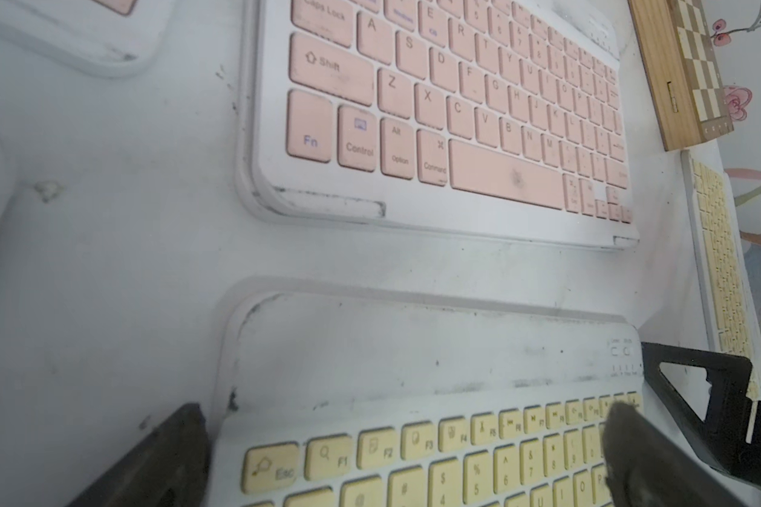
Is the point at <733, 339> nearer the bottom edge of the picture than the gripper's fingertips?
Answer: no
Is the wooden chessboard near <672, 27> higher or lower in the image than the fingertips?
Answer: higher
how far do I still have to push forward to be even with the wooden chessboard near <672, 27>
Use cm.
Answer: about 29.9cm
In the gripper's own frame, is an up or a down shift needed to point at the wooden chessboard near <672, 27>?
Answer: up
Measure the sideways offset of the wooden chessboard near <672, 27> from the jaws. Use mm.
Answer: right 221mm
